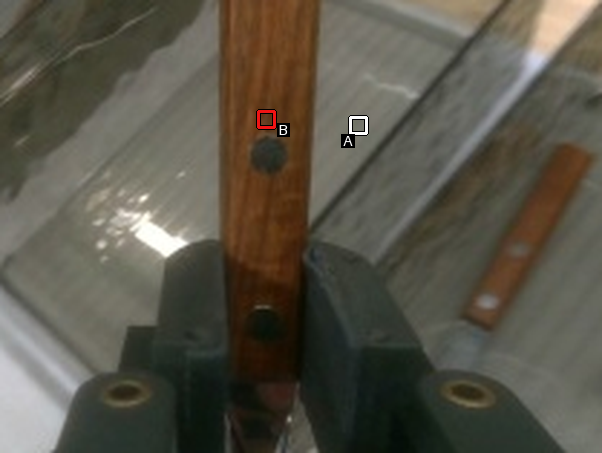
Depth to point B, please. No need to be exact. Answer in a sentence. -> From the look of it, point B is 83 mm from the camera.
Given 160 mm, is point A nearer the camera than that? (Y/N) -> N.
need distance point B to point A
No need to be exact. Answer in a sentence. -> The distance from point B to point A is 251 mm.
